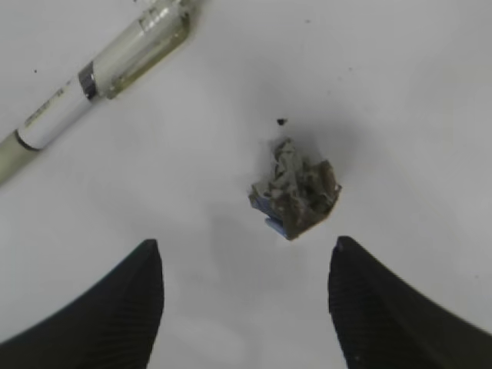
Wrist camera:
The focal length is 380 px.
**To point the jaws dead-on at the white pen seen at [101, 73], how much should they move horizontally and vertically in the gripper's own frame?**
52 mm to the left and 47 mm up

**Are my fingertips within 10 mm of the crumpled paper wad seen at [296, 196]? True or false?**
false

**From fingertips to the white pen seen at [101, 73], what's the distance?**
84 mm

